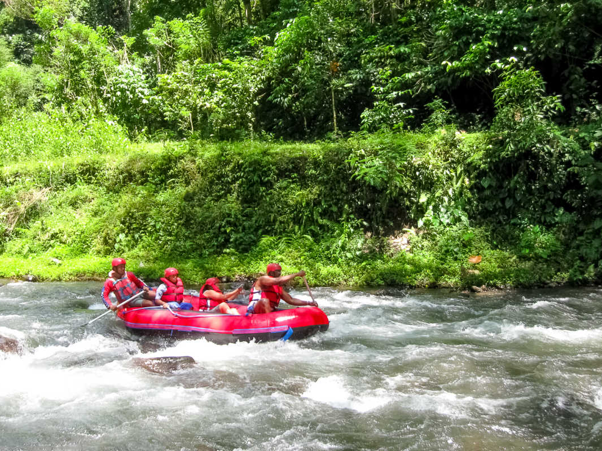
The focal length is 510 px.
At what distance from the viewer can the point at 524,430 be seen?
449cm

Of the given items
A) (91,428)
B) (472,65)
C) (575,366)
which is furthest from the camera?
(472,65)

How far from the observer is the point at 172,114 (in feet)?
52.9

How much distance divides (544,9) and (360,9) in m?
5.79

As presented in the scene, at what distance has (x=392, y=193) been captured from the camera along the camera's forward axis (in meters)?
11.2

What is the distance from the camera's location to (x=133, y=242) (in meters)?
12.6

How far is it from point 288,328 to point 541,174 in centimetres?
665

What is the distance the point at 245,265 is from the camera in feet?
36.5

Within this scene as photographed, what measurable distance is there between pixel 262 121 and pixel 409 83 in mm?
4892

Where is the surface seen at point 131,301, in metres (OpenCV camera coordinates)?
(-2.74, 1.23, 8.11)

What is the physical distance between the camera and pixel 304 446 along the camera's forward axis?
435 cm

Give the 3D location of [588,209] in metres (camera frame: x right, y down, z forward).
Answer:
(5.68, -0.31, 10.16)

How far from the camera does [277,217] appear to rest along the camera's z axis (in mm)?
11967

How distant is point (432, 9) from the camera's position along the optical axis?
14.6 m

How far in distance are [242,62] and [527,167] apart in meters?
9.10

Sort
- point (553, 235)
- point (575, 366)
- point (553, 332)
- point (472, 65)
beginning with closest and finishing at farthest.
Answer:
point (575, 366), point (553, 332), point (553, 235), point (472, 65)

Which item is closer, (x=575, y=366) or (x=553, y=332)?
(x=575, y=366)

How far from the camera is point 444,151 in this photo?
36.9ft

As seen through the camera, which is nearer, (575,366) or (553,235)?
(575,366)

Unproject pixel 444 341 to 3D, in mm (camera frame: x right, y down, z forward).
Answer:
(1943, 1575, 6902)

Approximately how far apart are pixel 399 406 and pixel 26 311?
22.8 feet

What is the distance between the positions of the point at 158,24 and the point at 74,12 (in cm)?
1147
